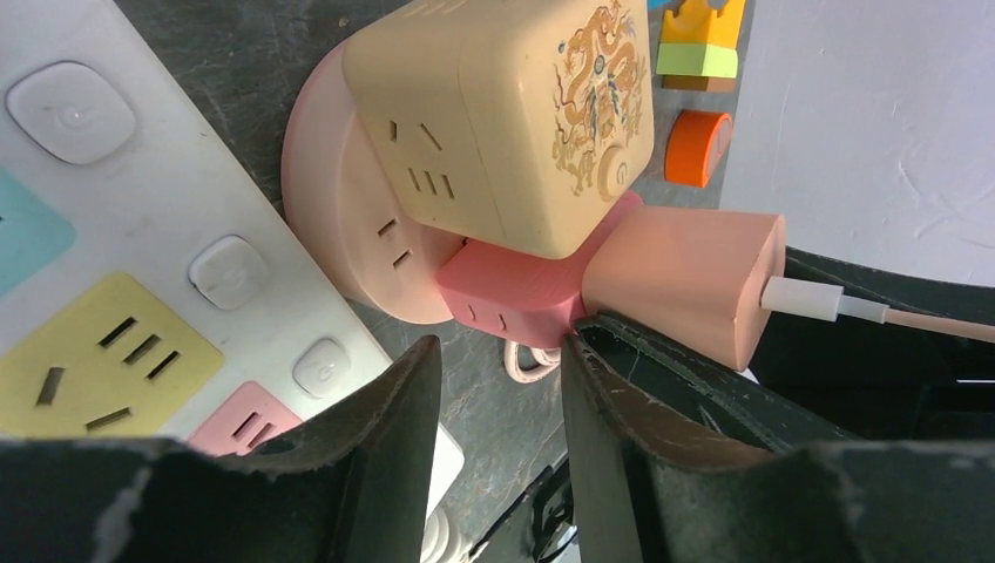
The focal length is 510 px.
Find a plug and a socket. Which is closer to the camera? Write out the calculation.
Plug: pixel (378, 252), depth ≈ 14.9 cm
Socket: pixel (115, 363), depth ≈ 10.3 cm
Compare the depths: 10.3 < 14.9
Answer: socket
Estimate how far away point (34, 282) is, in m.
0.09
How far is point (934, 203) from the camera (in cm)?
48.0
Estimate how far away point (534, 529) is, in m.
0.39
